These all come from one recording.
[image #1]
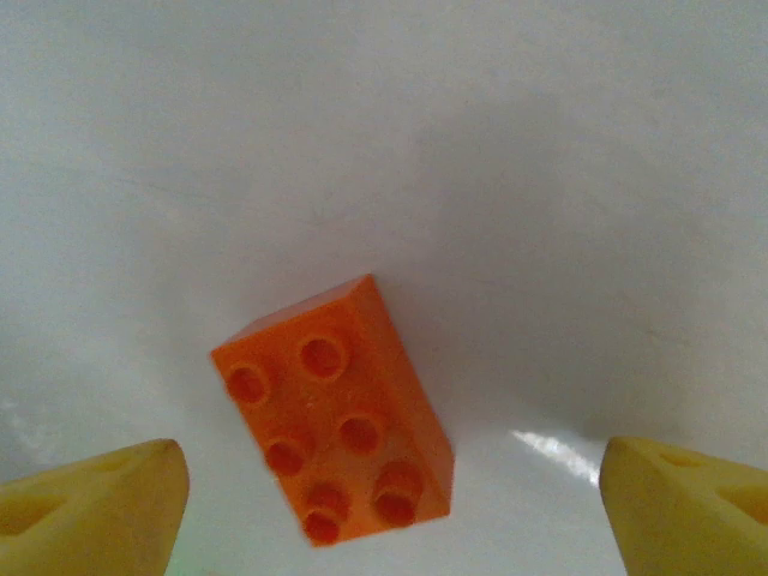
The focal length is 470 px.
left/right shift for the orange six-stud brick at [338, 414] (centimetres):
1.0 left
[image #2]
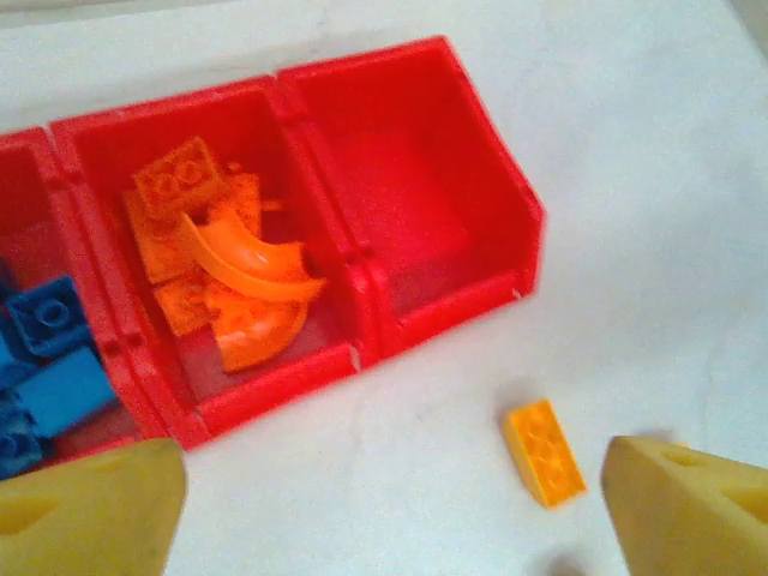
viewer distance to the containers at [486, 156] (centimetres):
30.7
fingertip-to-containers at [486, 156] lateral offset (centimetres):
6.3 right
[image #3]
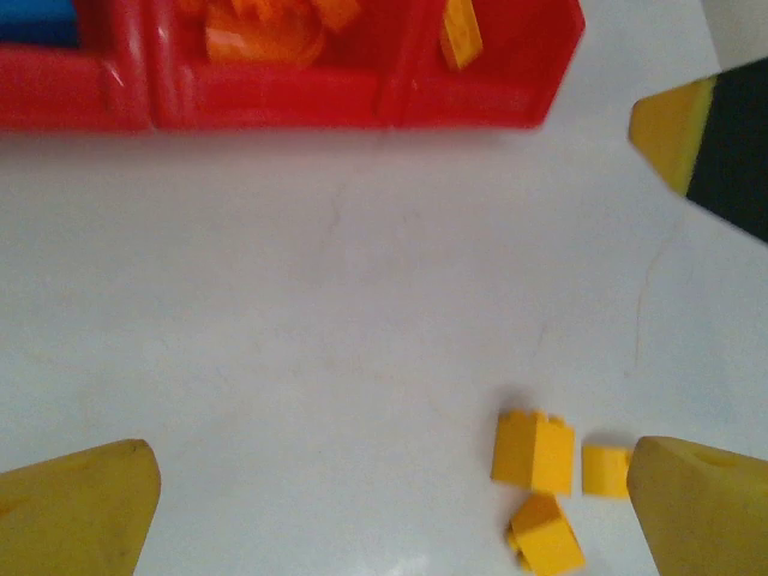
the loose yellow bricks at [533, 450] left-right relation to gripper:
right
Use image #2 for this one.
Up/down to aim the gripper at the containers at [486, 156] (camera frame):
up
